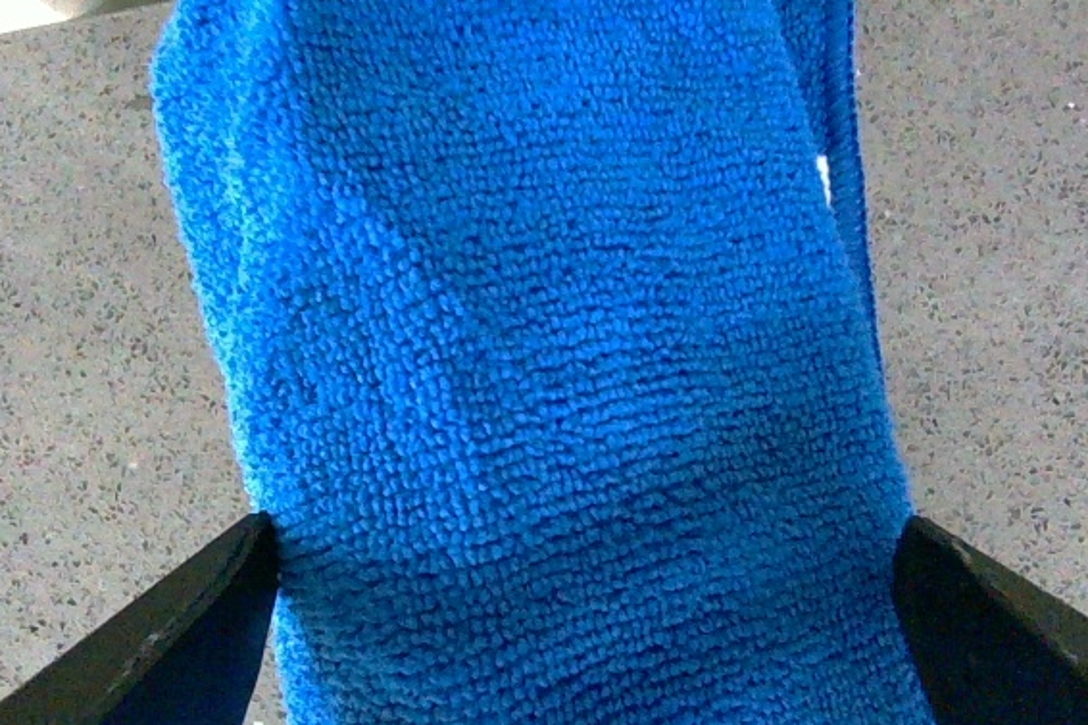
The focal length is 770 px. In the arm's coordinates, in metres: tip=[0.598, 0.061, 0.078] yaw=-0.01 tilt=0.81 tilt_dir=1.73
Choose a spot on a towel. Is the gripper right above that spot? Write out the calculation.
Towel: at (548, 354)
Going straight down, the gripper lands at: (576, 546)
Offset right in the image ≈ -0.002 m
Offset up in the image ≈ 0.022 m
Image right, in the arm's axes = (cos(yaw), sin(yaw)) = (cos(-0.01), sin(-0.01)) = (1.000, -0.010)
Image up, in the arm's axes = (-sin(yaw), cos(yaw)) = (0.010, 1.000)
Move = offset right × image right + offset up × image up = -0.002 × (1.000, -0.010) + 0.022 × (0.010, 1.000) = (-0.002, 0.022) m
New position = tip + move = (0.598, 0.061) + (-0.002, 0.022) = (0.596, 0.083) m
Distance to move = √((-0.002)² + 0.022²) = 0.022 m
Lined up (within 0.02 m)? 0.022 ≥ 0.02, so no
